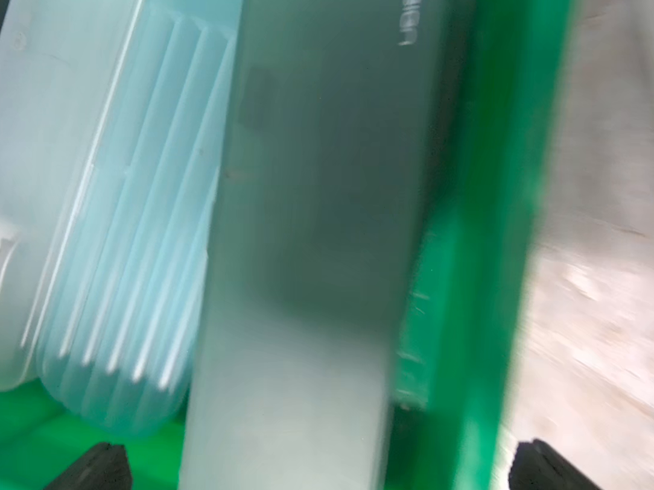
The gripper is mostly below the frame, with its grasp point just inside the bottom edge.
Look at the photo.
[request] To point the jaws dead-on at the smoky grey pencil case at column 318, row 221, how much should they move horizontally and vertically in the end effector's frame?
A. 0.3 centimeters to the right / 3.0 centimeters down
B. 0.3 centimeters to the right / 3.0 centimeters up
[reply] B. 0.3 centimeters to the right / 3.0 centimeters up
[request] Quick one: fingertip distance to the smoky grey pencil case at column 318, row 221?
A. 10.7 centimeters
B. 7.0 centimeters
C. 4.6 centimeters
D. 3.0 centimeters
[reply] B. 7.0 centimeters
